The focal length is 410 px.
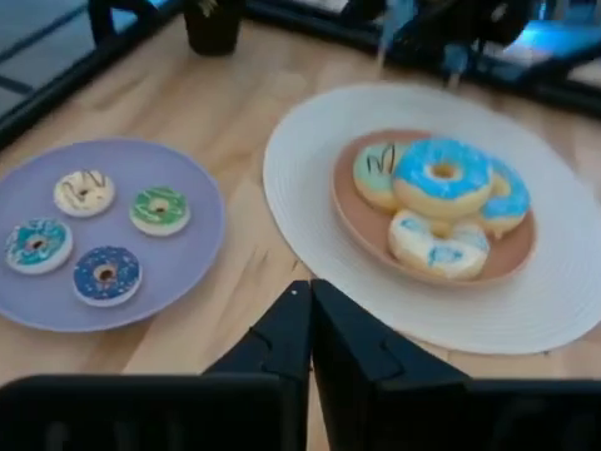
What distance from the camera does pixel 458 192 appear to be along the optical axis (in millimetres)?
327

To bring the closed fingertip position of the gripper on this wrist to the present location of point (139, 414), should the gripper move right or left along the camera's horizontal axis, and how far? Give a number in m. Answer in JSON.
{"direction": "left", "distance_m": 0.018}

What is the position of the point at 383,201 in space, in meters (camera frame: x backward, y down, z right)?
(-0.366, -0.022, 0.073)

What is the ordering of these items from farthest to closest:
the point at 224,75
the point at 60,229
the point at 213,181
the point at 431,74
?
the point at 431,74 > the point at 224,75 > the point at 213,181 > the point at 60,229

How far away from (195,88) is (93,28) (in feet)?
0.682

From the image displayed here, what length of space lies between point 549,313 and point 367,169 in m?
0.194

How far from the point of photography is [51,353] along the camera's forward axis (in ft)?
0.861

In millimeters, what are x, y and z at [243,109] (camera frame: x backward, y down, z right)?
(-456, -130, -65)

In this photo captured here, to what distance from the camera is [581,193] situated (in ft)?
1.483

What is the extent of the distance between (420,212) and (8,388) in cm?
32.9

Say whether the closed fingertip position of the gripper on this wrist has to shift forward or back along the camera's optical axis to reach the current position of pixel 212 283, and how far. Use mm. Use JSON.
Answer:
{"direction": "forward", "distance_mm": 205}

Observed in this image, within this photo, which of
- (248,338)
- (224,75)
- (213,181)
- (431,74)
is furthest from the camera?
(431,74)

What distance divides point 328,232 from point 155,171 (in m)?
0.166

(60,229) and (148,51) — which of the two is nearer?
(60,229)

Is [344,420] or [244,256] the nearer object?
[344,420]

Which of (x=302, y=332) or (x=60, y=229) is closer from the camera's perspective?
(x=302, y=332)

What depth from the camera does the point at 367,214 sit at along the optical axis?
0.364m

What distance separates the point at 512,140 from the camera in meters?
0.493

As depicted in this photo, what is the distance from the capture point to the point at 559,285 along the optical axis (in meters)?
0.367

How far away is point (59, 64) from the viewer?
162.6 cm

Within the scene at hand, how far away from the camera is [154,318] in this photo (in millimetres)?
290

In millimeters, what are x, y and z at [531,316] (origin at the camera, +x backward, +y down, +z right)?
(-341, 75, 189)

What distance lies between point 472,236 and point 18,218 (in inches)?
14.40

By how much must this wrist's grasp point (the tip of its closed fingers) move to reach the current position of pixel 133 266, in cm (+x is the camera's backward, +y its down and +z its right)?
(-18.0, 0.9, -12.6)

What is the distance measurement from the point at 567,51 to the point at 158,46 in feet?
1.703

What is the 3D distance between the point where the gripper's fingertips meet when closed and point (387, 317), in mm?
226

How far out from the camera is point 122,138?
1.200ft
